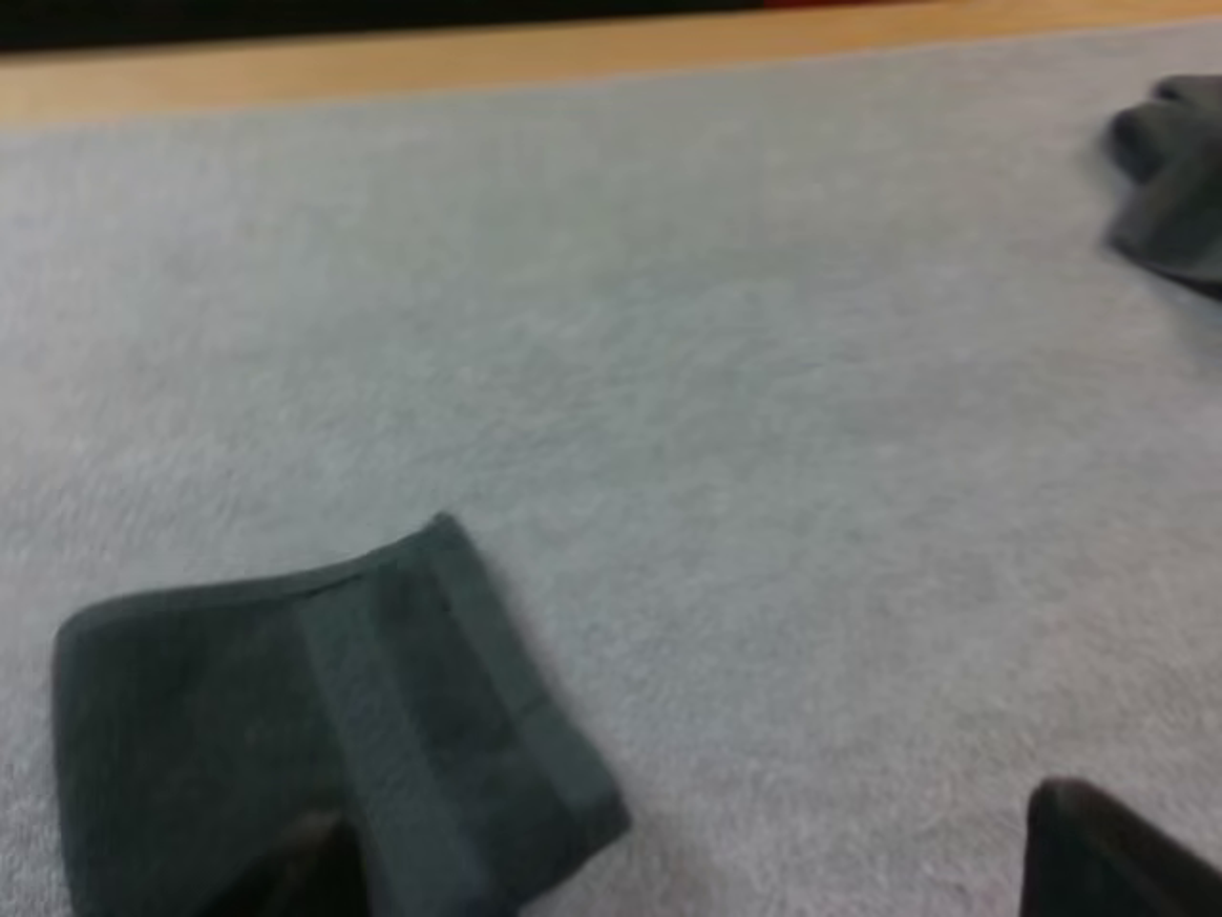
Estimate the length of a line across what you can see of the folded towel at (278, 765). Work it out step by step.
True span ≈ 15.4 cm
Endpoints: (60, 821), (556, 695)
Apparent span = √((556 - 60)² + (821 - 695)²) = 512 px
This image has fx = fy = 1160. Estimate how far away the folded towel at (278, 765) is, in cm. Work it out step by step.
Distance = focal length · true span / apparent span = 1160 · 15.4 / 512 = 34.9 cm
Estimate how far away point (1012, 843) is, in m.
0.391
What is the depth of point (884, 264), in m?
0.500
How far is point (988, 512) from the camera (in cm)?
45.0
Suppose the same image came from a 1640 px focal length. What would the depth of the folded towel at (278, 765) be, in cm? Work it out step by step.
Distance = focal length · true span / apparent span = 1640 · 15.4 / 512 = 49.3 cm
